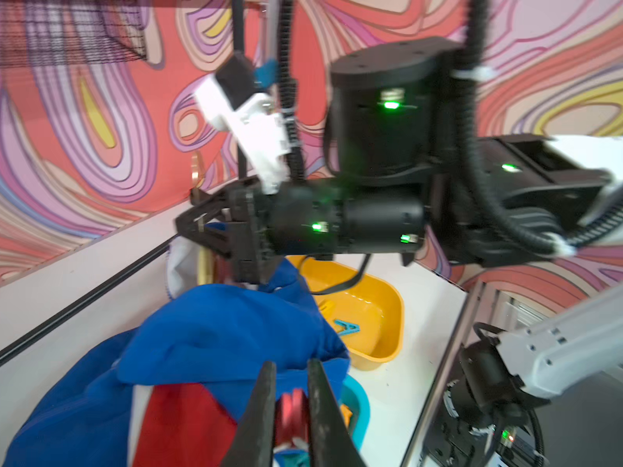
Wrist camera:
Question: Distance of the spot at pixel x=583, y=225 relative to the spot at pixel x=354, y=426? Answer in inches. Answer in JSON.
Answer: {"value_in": 11.3}

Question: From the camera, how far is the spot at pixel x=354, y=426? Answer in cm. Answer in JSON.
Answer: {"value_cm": 31.7}

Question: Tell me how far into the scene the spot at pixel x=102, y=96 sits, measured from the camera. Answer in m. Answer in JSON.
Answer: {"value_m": 0.499}

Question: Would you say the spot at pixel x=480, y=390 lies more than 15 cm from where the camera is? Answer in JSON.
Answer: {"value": true}

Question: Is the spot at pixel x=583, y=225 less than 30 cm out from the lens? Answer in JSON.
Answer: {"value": true}

